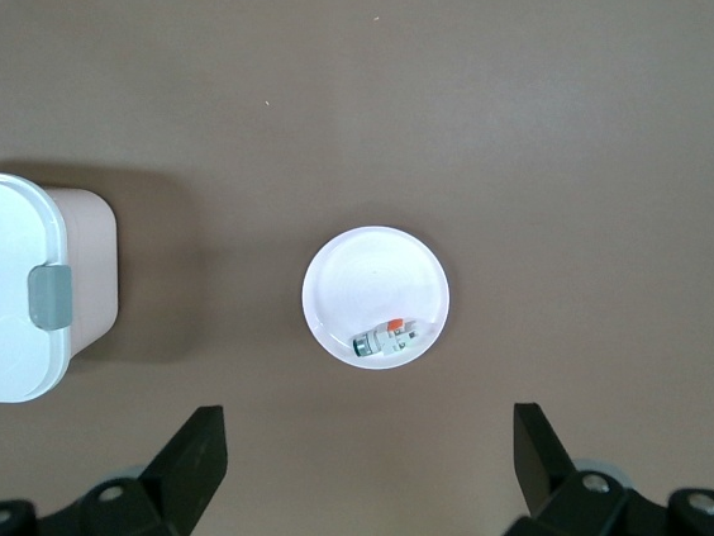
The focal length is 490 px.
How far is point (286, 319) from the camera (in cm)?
64.0
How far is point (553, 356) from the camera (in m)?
0.64
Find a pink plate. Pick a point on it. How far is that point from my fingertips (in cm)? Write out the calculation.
Where the fingertips would meet: at (369, 412), depth ≈ 16.4 cm
Pink plate: at (374, 259), depth ≈ 61.3 cm
Forward = object depth - fingertip depth = 61.3 - 16.4 = 44.9 cm
Right of the fingertips ≈ -2.4 cm
Down from the fingertips ≈ -2.8 cm
Straight-line distance = √(forward² + right² + down²) = √(44.9² + (-2.4)² + (-2.8)²) = 45.1 cm
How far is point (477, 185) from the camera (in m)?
0.61
